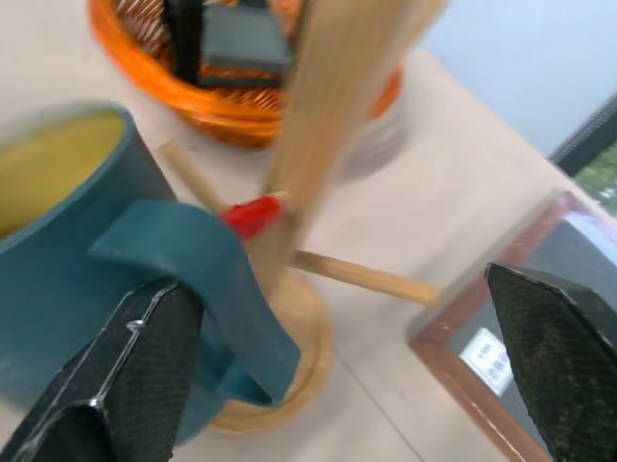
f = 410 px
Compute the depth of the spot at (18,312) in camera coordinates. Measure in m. About 0.087 metres
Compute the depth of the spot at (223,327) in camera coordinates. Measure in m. About 0.095 metres
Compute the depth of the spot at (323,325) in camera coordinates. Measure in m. About 0.285 metres
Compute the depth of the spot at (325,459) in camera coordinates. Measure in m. About 0.257 metres
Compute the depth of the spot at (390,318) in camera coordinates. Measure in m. About 0.318 metres
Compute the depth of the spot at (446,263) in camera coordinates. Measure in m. About 0.361 metres
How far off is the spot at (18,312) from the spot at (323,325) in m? About 0.216 metres
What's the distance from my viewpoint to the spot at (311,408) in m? About 0.267 metres
